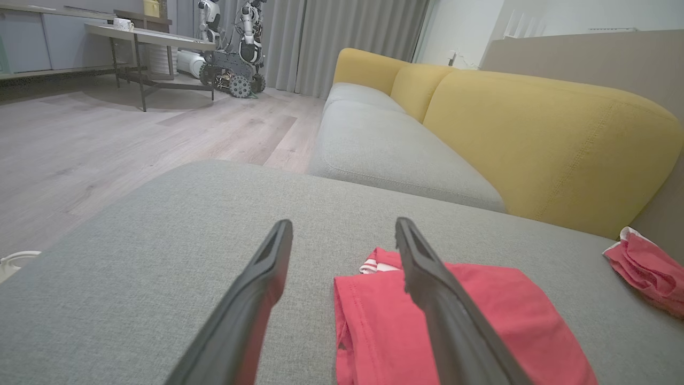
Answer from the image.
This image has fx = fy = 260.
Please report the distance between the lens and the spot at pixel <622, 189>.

24.9in, roughly.

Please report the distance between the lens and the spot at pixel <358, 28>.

124.3in, roughly.

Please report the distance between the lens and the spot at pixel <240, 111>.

84.6in, roughly.

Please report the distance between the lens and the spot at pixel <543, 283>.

13.7in, roughly.

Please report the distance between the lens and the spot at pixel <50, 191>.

32.6in, roughly.

